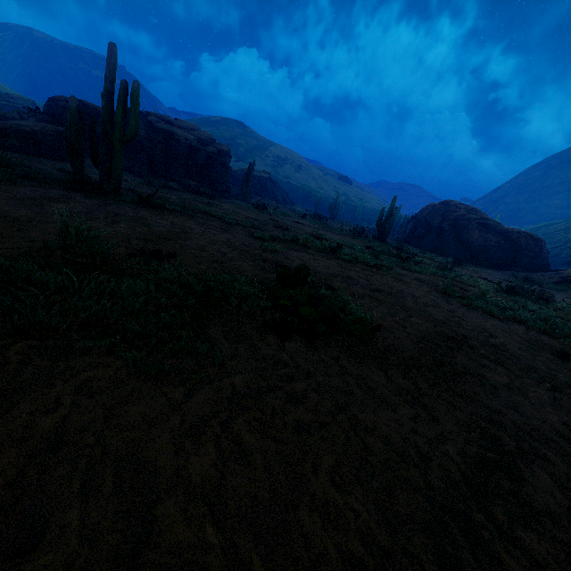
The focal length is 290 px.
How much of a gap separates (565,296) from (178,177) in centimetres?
2301

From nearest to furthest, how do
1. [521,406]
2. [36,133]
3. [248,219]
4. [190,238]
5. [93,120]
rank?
[521,406] → [190,238] → [93,120] → [248,219] → [36,133]

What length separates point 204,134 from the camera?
2352cm

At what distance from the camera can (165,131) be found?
19.2 metres

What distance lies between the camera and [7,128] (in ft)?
41.0

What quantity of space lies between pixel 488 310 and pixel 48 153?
59.7 feet

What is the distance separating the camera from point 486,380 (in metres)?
2.91

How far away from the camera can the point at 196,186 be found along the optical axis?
17438mm

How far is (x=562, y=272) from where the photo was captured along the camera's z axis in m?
19.0

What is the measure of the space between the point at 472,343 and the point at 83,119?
10306mm

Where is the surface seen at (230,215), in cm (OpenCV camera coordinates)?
(-205, -262, 1068)

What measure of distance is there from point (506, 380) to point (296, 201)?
6224 cm

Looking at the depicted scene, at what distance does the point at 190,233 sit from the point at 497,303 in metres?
7.64

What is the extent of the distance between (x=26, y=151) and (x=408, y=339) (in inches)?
672

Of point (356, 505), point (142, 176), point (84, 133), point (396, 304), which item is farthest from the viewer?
point (142, 176)

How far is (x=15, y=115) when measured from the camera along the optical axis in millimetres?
19125

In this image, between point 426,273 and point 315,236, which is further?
point 315,236

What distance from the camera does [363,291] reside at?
5227 millimetres

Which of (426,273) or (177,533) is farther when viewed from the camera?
(426,273)

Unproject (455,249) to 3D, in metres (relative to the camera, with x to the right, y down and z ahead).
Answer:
(13.72, -2.92, 23.05)

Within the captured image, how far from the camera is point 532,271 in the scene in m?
20.8

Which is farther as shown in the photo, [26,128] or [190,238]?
[26,128]

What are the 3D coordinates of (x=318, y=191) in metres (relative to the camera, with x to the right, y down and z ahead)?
(8.03, -22.60, 68.56)
